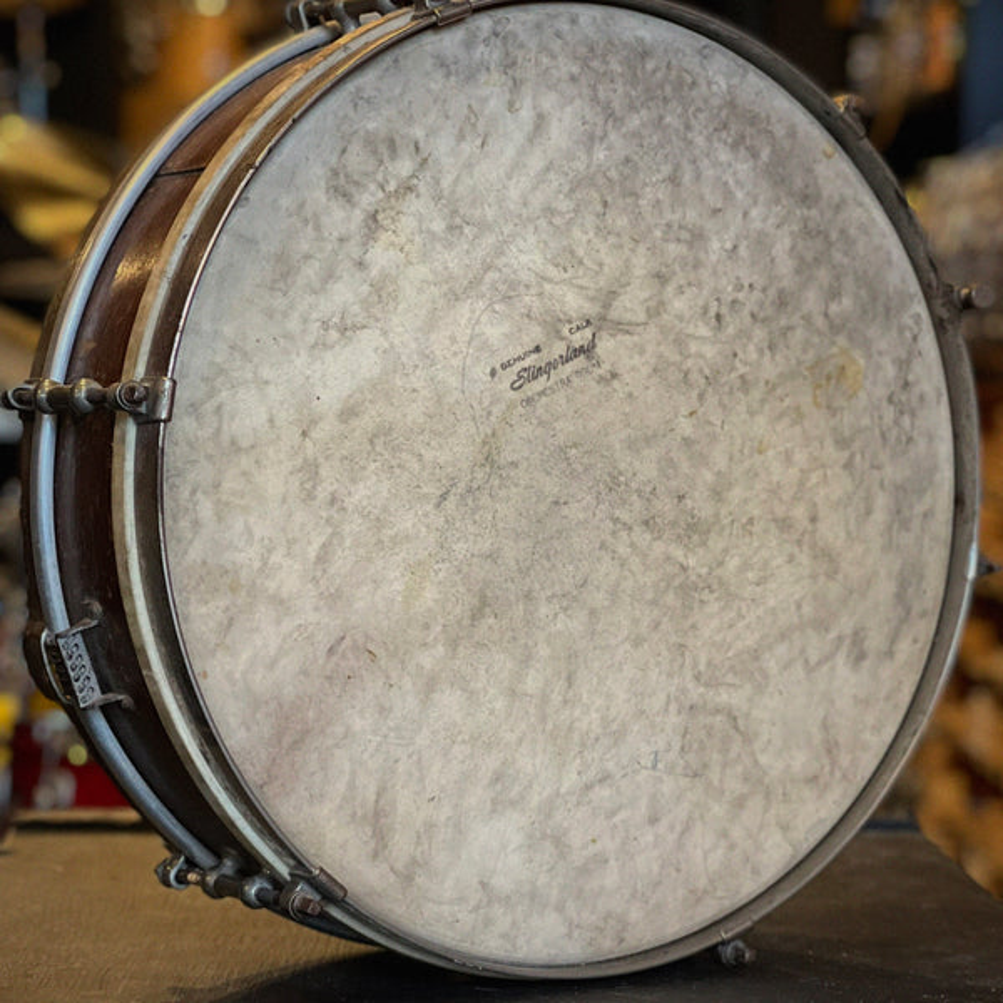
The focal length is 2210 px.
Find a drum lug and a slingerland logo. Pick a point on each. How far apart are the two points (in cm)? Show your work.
Drum lug: pixel (254, 886), depth ≈ 90.2 cm
Slingerland logo: pixel (554, 361), depth ≈ 96.1 cm
Offset in the image plane ≈ 25.1 cm
Depth offset = 96.1 - 90.2 = 5.9 cm
Straight-line distance = √(offset in the image plane² + depth offset²) = √(25.1² + 5.9²) = 25.8 cm
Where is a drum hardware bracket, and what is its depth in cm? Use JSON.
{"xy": [72, 667], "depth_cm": 89.7}
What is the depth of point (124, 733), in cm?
91.5
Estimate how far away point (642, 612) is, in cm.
98.3
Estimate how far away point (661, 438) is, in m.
0.990
